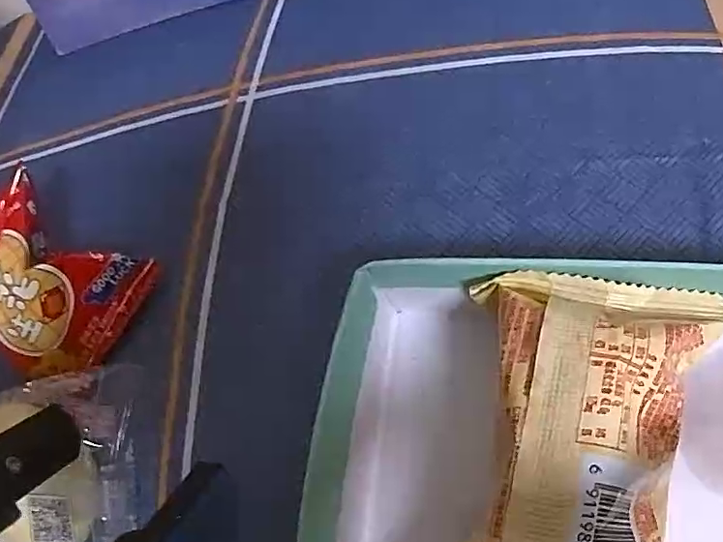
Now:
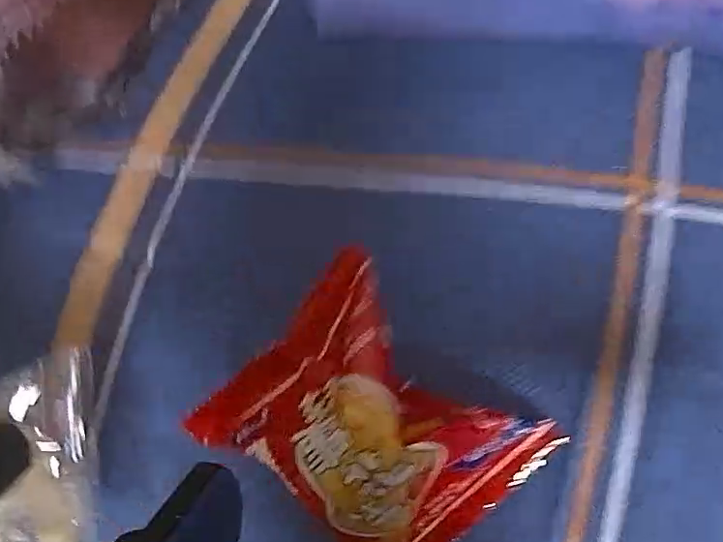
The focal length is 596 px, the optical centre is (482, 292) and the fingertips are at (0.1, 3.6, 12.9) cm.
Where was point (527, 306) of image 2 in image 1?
[158, 190]
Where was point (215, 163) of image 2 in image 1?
out of view
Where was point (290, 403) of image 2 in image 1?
out of view
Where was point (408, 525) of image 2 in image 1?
[60, 348]
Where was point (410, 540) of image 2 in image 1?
[71, 364]
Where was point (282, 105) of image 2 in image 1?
[32, 112]
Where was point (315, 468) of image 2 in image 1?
out of view
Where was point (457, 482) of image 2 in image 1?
[97, 316]
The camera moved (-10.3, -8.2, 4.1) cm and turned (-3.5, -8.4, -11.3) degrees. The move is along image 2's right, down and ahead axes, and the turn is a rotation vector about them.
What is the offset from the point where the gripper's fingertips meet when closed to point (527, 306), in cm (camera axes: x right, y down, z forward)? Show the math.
Match in image 1: (158, 190)
Lens distortion: too large to triangulate
Depth ≈ 18.6 cm
Right of the camera = (x - centre x) × depth / focal length = (527 - 482) × 18.6 / 596 = 1.4 cm
Down from the camera = (y - centre y) × depth / focal length = (306 - 292) × 18.6 / 596 = 0.4 cm
Offset = (right, down, depth) - fingertips = (1.4, 0.4, 18.6) - (0.1, 3.6, 12.9) = (1.3, -3.2, 5.7) cm
Would closing now pinch that exact spot? no
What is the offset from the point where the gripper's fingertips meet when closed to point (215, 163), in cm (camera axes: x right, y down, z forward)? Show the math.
Match in image 1: out of view, so can't triangulate
Depth ≈ 23.7 cm
Right of the camera ≈ -11.6 cm
Down from the camera ≈ -5.7 cm
Offset = (right, down, depth) - fingertips = (-11.6, -5.7, 23.7) - (0.1, 3.6, 12.9) = (-11.7, -9.3, 10.8) cm
Would closing now pinch that exact spot? no
